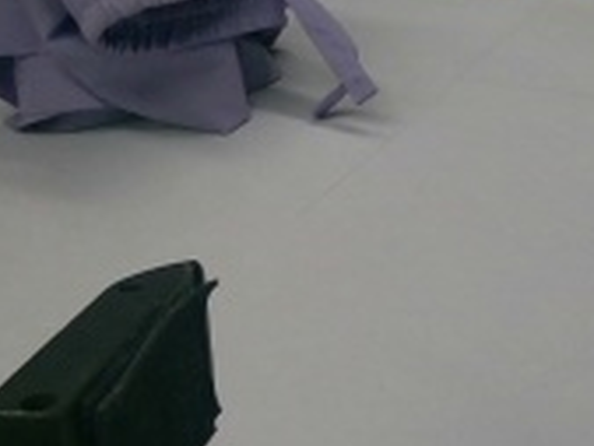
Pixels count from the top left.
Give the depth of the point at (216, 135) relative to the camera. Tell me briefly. 0.347 m, roughly.
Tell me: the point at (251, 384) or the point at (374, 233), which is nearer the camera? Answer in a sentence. The point at (251, 384) is closer to the camera.
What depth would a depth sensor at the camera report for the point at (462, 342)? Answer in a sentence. The camera is 0.209 m from the point at (462, 342).
